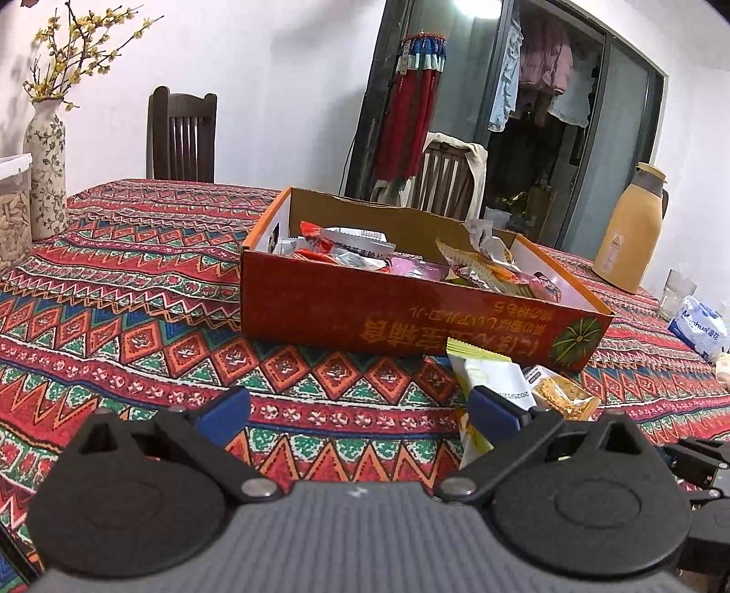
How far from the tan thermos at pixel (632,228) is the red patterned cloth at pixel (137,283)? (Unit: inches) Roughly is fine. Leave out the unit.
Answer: 35
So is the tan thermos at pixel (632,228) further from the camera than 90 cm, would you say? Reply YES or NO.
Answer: NO
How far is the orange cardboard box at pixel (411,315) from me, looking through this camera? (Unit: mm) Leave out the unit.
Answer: 233
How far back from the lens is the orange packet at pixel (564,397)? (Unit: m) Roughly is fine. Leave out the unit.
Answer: 0.22
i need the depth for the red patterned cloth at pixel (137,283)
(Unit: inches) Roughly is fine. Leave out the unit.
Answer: 10
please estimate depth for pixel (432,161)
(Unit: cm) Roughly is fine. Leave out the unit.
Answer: 155
